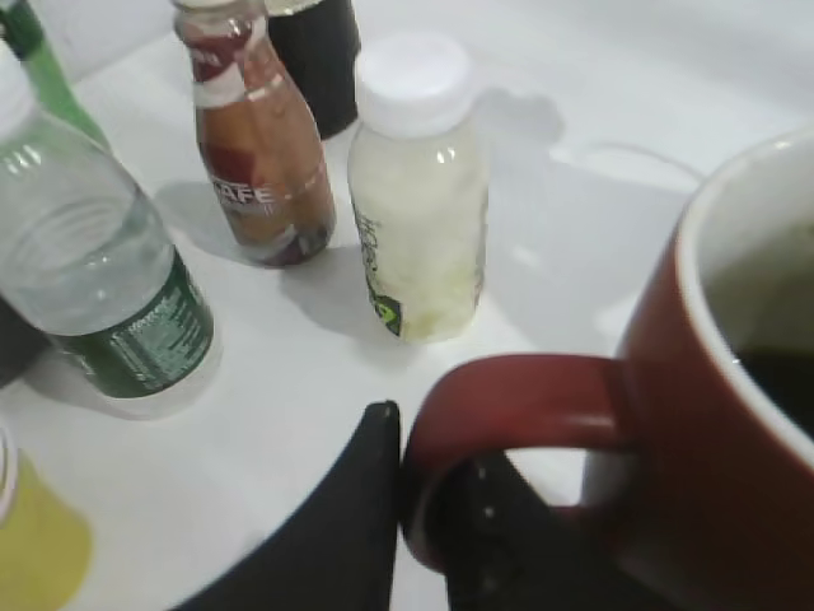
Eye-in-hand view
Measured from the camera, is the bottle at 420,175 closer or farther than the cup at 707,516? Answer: farther
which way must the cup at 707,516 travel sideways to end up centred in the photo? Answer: left
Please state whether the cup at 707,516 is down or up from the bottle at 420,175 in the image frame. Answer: down
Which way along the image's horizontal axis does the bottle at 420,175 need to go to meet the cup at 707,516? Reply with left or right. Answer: right
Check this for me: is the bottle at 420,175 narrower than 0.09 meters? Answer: yes
